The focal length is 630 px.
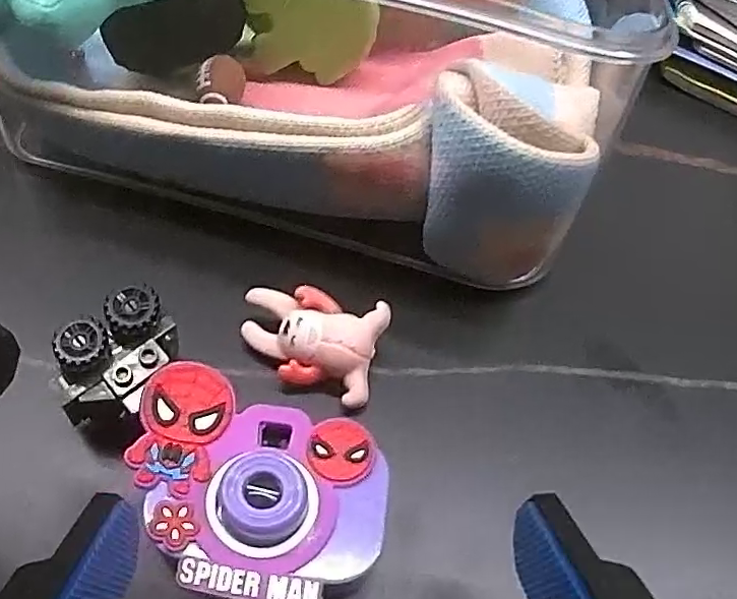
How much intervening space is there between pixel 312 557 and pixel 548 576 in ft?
0.167

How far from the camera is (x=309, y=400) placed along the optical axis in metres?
0.168

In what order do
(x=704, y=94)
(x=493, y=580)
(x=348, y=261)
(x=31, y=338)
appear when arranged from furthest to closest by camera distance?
(x=704, y=94), (x=348, y=261), (x=31, y=338), (x=493, y=580)

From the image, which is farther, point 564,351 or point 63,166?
point 63,166

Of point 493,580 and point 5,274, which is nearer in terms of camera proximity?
point 493,580

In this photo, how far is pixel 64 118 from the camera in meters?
0.187

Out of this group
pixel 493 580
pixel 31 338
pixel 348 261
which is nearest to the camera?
pixel 493 580

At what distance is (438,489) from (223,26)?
18.6cm

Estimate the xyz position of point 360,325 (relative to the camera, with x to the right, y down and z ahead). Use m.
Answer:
(-0.002, 0.007, 0.166)

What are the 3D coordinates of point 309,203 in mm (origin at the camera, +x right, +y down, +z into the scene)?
(-18, -29, 189)

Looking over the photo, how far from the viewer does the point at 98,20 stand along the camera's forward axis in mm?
172

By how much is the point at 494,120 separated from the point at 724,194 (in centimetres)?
16.0

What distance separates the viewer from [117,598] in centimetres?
9.8

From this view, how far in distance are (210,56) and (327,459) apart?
0.558 feet

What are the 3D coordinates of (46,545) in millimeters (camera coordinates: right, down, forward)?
(-80, 61, 133)

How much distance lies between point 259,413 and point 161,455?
0.083 feet

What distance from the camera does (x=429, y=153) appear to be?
16.8cm

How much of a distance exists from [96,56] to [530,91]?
176 millimetres

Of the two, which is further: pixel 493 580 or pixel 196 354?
pixel 196 354

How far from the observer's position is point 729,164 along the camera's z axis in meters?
0.271

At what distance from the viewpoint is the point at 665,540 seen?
152 millimetres

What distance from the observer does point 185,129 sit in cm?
17.9

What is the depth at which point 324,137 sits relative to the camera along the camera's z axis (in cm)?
17.0
